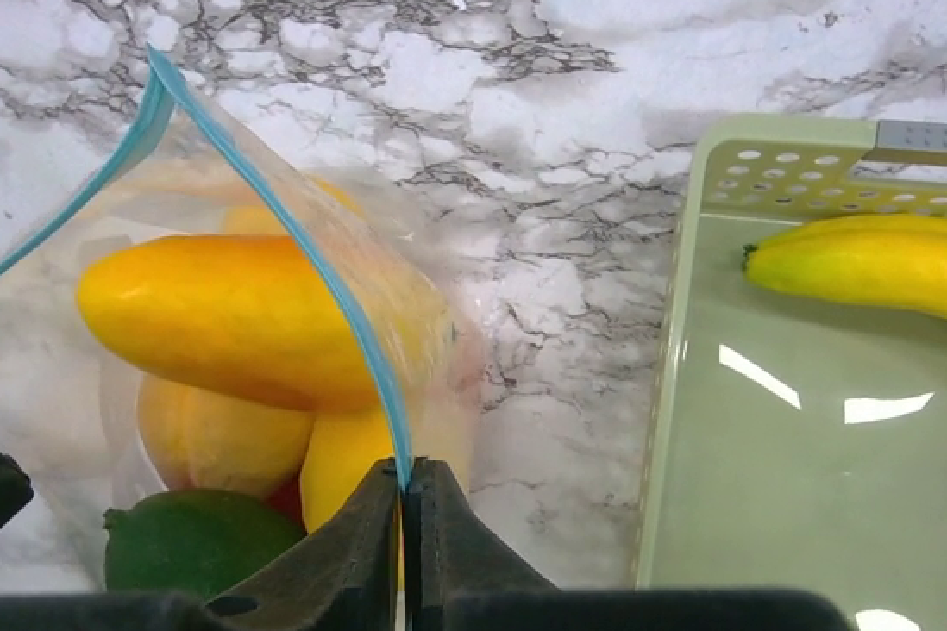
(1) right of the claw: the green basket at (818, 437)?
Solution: Yes.
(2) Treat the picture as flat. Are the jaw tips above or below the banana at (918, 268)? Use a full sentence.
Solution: In the picture, the jaw tips are below the banana at (918, 268).
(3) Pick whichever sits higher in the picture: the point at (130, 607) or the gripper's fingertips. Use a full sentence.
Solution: In the picture, the gripper's fingertips appear higher than the point at (130, 607).
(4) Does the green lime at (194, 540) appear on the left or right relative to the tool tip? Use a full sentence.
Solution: To center on the green lime at (194, 540), the arm must translate left.
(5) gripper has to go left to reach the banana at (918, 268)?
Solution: No.
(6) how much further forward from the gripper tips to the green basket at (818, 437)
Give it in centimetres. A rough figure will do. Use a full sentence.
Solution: The along-axis distance from the fingertips to the green basket at (818, 437) works out to 11 centimetres.
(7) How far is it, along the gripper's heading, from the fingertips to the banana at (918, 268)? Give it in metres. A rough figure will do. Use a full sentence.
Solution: Depth-wise, along the approach, the banana at (918, 268) lies in front of the fingers by 0.12 metres.
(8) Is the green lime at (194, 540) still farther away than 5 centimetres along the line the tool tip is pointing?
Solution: No.
